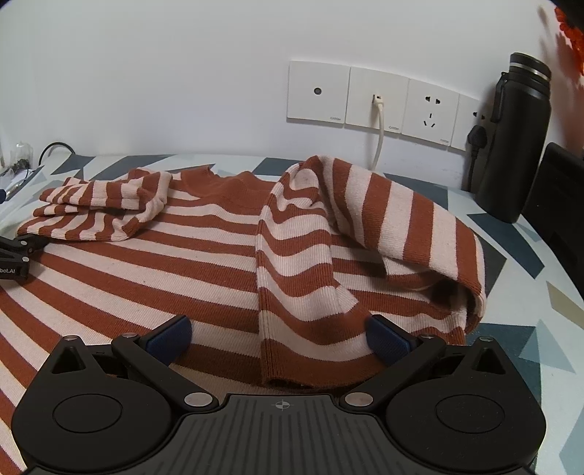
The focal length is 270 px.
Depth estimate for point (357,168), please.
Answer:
19.8 centimeters.
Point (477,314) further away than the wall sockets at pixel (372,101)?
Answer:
No.
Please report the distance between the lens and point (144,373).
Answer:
6.3 centimeters.
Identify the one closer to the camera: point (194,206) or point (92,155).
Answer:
Point (194,206).
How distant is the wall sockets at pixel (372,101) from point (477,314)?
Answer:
31.8 centimeters.
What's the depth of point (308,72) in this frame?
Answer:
31.9 centimeters.
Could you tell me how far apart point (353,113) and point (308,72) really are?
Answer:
8.7 centimeters.
